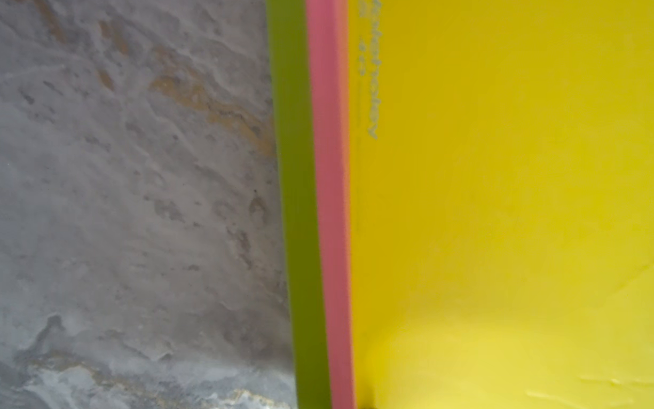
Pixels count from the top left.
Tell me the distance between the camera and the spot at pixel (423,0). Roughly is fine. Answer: 85 mm
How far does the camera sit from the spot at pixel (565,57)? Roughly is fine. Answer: 83 mm
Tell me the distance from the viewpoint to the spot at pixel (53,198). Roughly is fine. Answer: 96 mm
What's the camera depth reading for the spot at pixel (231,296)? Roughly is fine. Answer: 100 mm
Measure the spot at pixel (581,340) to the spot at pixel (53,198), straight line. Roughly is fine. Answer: 145 mm
